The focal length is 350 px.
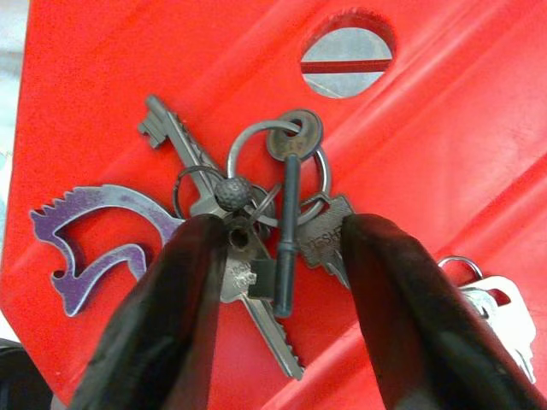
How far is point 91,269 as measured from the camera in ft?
0.395

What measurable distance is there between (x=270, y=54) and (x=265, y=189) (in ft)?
0.158

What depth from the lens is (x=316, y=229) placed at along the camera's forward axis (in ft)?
0.339

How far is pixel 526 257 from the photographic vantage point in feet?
0.330

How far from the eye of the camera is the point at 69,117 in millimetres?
132

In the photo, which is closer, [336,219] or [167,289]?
[167,289]

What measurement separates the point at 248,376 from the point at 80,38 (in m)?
0.140

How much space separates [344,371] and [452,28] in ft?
0.374

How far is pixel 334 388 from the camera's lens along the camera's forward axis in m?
0.106

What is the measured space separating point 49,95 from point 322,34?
10.7 centimetres

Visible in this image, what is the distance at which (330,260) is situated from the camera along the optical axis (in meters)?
0.103

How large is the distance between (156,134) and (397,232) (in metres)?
0.085

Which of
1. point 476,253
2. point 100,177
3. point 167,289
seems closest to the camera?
point 167,289

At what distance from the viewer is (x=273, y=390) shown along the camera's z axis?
110mm

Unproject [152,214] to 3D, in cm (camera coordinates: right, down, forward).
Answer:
(-3.9, 0.4, 11.6)

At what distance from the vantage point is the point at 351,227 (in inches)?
3.96

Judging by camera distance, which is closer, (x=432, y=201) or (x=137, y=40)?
(x=432, y=201)

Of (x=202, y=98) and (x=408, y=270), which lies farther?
(x=202, y=98)

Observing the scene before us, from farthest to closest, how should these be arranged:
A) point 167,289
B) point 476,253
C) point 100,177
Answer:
point 100,177 > point 476,253 > point 167,289

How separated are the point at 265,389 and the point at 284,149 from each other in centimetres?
7.9

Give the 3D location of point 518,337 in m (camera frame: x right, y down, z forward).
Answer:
(0.071, 0.039, 0.097)

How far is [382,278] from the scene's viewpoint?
2.89 inches

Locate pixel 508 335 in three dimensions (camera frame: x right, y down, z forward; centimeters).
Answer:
(6.9, 3.8, 9.7)
